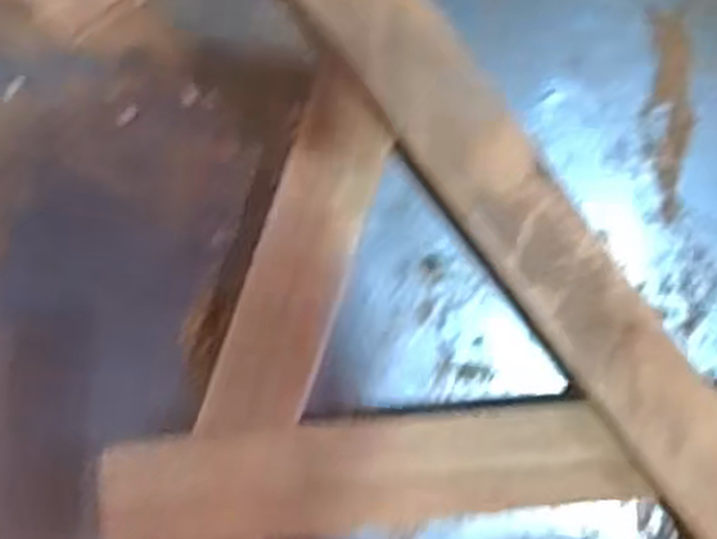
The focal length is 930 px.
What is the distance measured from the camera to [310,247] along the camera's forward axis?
48.7cm

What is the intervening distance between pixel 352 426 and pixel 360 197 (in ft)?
0.38

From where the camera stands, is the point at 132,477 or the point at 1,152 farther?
the point at 1,152

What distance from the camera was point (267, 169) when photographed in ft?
1.72

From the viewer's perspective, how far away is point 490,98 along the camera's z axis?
431mm

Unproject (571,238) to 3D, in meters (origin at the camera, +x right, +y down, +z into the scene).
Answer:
(0.100, -0.015, 0.435)

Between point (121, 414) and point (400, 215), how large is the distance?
186 millimetres

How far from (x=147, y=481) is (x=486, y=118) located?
23.9cm

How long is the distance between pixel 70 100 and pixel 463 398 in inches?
10.65

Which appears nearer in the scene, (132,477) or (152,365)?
(132,477)

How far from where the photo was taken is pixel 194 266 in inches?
20.38

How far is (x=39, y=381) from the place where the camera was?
524mm

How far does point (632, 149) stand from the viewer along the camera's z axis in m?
0.50

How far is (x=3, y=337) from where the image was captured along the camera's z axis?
523mm

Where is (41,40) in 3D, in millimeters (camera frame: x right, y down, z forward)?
(-177, -128, 519)

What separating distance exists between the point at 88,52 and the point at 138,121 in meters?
0.05

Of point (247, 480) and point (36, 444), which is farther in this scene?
point (36, 444)

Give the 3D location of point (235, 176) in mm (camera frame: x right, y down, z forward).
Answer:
(-68, -52, 516)

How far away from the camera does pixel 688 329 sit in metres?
0.50

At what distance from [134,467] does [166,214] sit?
0.451 ft

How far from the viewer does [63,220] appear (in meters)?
0.52
